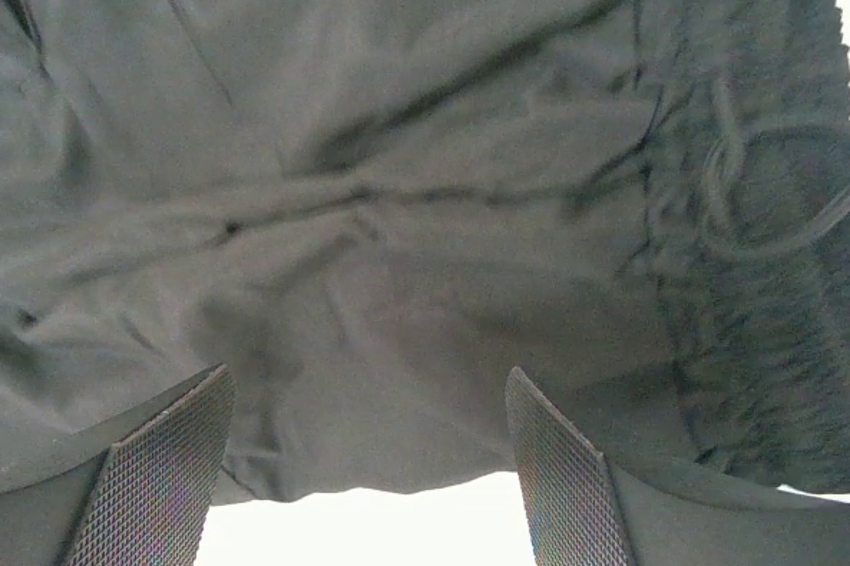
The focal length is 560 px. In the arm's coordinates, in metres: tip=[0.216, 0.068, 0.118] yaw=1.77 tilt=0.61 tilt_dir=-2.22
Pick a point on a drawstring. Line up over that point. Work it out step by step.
Drawstring: at (724, 165)
Spot straight below the gripper: (458, 281)
Gap right in the picture ≈ 0.081 m
Gap up in the picture ≈ 0.050 m
Picture right, in the arm's axes = (cos(yaw), sin(yaw)) = (cos(1.77), sin(1.77)) = (-0.198, 0.980)
Picture up, in the arm's axes = (-sin(yaw), cos(yaw)) = (-0.980, -0.198)
Move = gap right * picture right + gap up * picture up = 0.081 * (-0.198, 0.980) + 0.050 * (-0.980, -0.198) = (-0.065, 0.069) m
Target = tip + move = (0.216, 0.068) + (-0.065, 0.069) = (0.151, 0.137) m
Distance to move = sqrt((-0.065)^2 + 0.069^2) = 0.095 m
Already lined up (within 0.02 m)? 0.095 >= 0.02, so no
